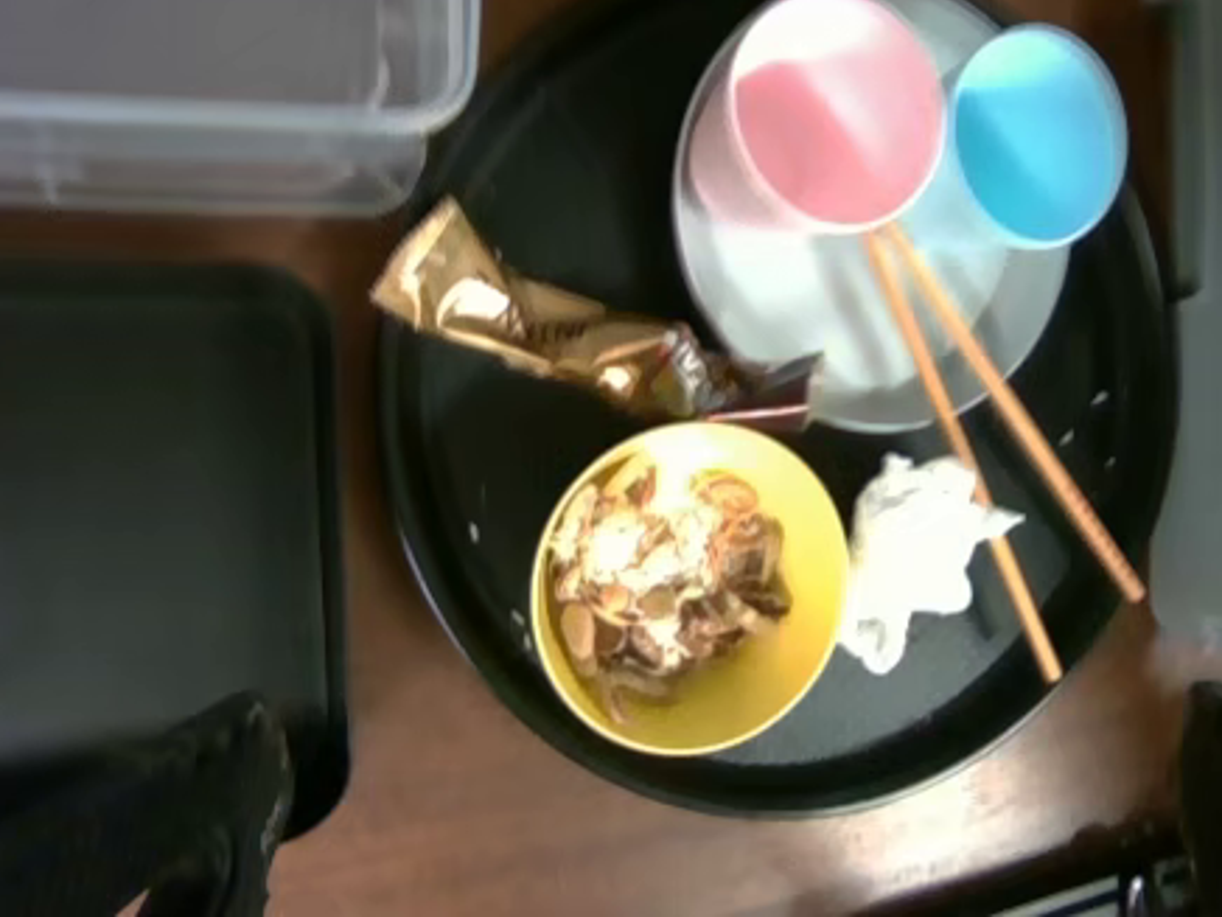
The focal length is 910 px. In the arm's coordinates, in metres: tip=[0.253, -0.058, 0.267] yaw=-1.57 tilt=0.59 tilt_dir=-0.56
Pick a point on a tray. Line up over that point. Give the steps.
Tray: at (550, 158)
Where the gripper would land: (492, 523)
Error right in the image ≈ 0.018 m
Error up in the image ≈ 0.140 m
Image right, in the arm's axes = (cos(yaw), sin(yaw)) = (cos(-1.57), sin(-1.57)) = (0.001, -1.000)
Image up, in the arm's axes = (-sin(yaw), cos(yaw)) = (1.000, 0.001)
Move = error right · image right + error up · image up = 0.018 · (0.001, -1.000) + 0.140 · (1.000, 0.001) = (0.140, -0.018) m
Target = tip + move = (0.253, -0.058) + (0.140, -0.018) = (0.393, -0.076) m
Length of the move = √(0.140² + (-0.018)²) = 0.141 m
Already lined up (within 0.02 m)? 0.141 ≥ 0.02, so no
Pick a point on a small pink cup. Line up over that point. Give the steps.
Small pink cup: at (819, 136)
Where the gripper would land: (492, 523)
Error right in the image ≈ 0.108 m
Error up in the image ≈ 0.144 m
Image right, in the arm's axes = (cos(yaw), sin(yaw)) = (cos(-1.57), sin(-1.57)) = (0.001, -1.000)
Image up, in the arm's axes = (-sin(yaw), cos(yaw)) = (1.000, 0.001)
Move = error right · image right + error up · image up = 0.108 · (0.001, -1.000) + 0.144 · (1.000, 0.001) = (0.144, -0.108) m
Target = tip + move = (0.253, -0.058) + (0.144, -0.108) = (0.397, -0.166) m
Length of the move = √(0.144² + (-0.108)²) = 0.180 m
Already lined up (within 0.02 m)? 0.180 ≥ 0.02, so no
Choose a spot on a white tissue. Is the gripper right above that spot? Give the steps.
White tissue: at (923, 525)
Where the gripper would land: (492, 523)
Error right in the image ≈ 0.167 m
Error up in the image ≈ -0.001 m
Image right, in the arm's axes = (cos(yaw), sin(yaw)) = (cos(-1.57), sin(-1.57)) = (0.001, -1.000)
Image up, in the arm's axes = (-sin(yaw), cos(yaw)) = (1.000, 0.001)
Move = error right · image right + error up · image up = 0.167 · (0.001, -1.000) + (-0.001) · (1.000, 0.001) = (-0.001, -0.167) m
Target = tip + move = (0.253, -0.058) + (-0.001, -0.167) = (0.252, -0.225) m
Length of the move = √((-0.001)² + (-0.167)²) = 0.167 m
Lined up (within 0.02 m)? 0.167 ≥ 0.02, so no
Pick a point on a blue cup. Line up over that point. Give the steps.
Blue cup: at (1024, 189)
Where the gripper would land: (492, 523)
Error right in the image ≈ 0.186 m
Error up in the image ≈ 0.129 m
Image right, in the arm's axes = (cos(yaw), sin(yaw)) = (cos(-1.57), sin(-1.57)) = (0.001, -1.000)
Image up, in the arm's axes = (-sin(yaw), cos(yaw)) = (1.000, 0.001)
Move = error right · image right + error up · image up = 0.186 · (0.001, -1.000) + 0.129 · (1.000, 0.001) = (0.129, -0.186) m
Target = tip + move = (0.253, -0.058) + (0.129, -0.186) = (0.382, -0.244) m
Length of the move = √(0.129² + (-0.186)²) = 0.226 m
Already lined up (within 0.02 m)? 0.226 ≥ 0.02, so no
